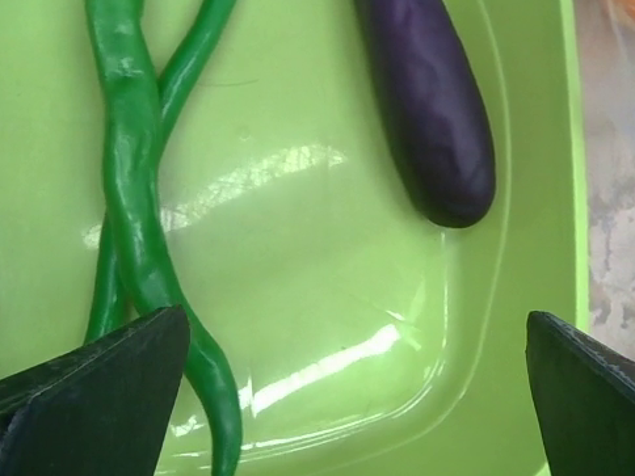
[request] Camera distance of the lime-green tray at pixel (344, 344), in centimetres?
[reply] 29.2 cm.
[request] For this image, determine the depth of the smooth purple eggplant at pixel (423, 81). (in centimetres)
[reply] 27.0 cm.
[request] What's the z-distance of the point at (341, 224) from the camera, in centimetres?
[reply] 29.5 cm.
